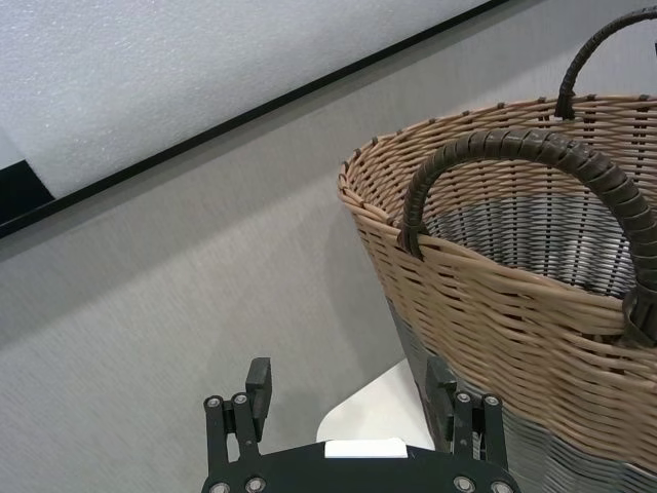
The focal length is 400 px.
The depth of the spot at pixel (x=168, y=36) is 41.6 centimeters.
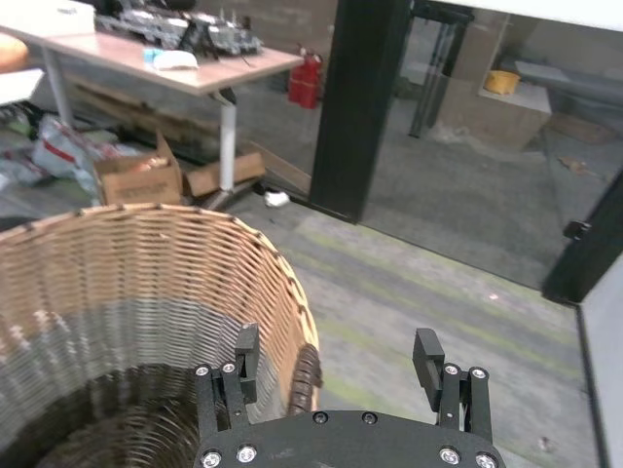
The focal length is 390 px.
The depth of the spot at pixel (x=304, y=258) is 172.3 centimeters.
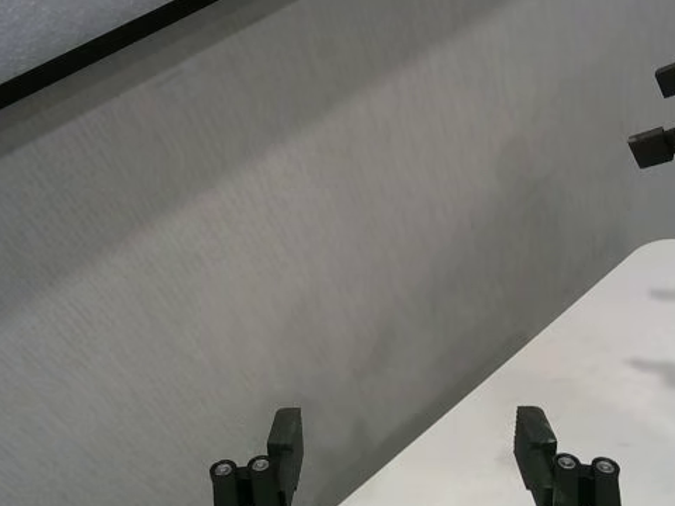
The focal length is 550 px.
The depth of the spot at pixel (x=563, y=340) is 54.5 centimeters.
